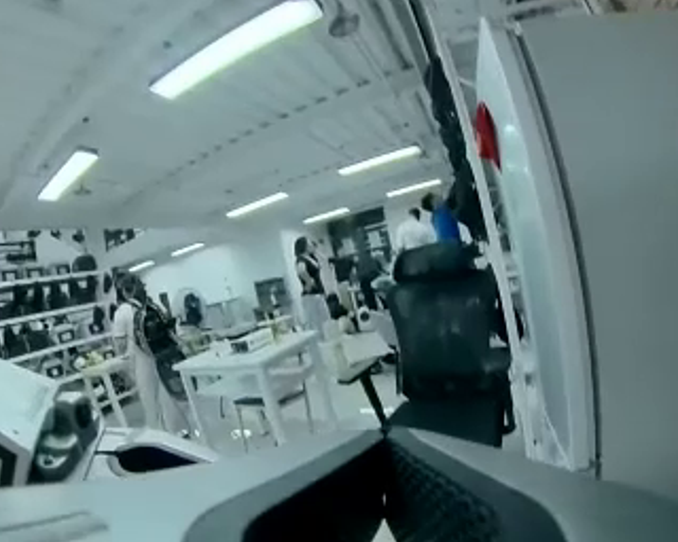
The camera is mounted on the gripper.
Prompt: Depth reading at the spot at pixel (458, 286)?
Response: 4.5 feet

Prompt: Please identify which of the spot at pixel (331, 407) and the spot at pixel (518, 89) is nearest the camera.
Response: The spot at pixel (518, 89)

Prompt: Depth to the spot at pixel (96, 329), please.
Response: 13.2 feet

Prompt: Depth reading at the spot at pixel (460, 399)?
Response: 4.3 feet

